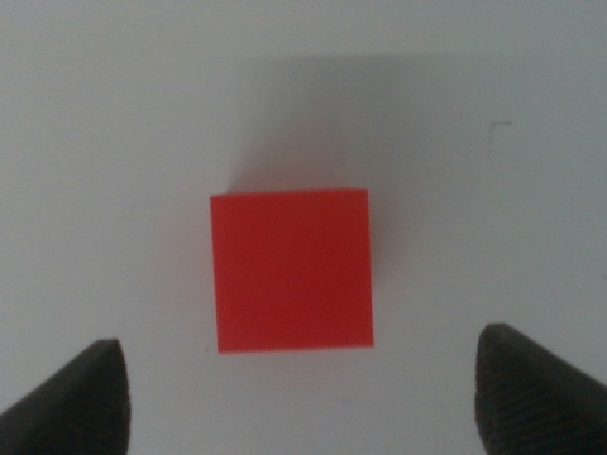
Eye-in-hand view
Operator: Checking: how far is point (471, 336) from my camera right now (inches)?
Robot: 9.2 in.
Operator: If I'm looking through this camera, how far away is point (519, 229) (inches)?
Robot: 9.2 in.
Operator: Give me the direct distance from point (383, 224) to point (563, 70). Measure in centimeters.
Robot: 9.4 cm.
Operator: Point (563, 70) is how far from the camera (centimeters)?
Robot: 23.1 cm.
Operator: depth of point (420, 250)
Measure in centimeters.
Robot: 23.3 cm.
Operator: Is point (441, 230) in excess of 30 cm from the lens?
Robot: No.
